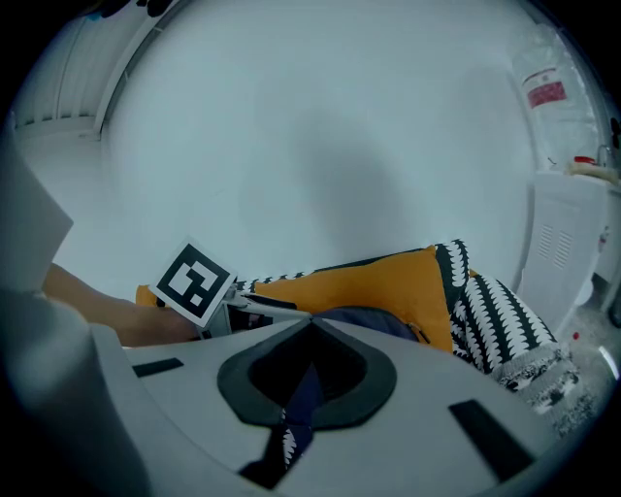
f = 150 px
1. From this vantage point, how far off is the point at (231,145)? (Unit: millimetres) Roughly is fine.
408
2. Estimate the distance between the camera and the point at (280,292). (Unit: millimetres) Roughly is fine.
406
3. quick q: the point at (395,187) under 200 millimeters from the cam? (Y/N)
N
4. Could you estimate how much farther the point at (425,182) is from the camera than the point at (231,309)? (Unit: millimetres) Roughly is fine.
198
5. Would you say the point at (230,288) sits under 320 millimeters away from the camera? (Y/N)
Y
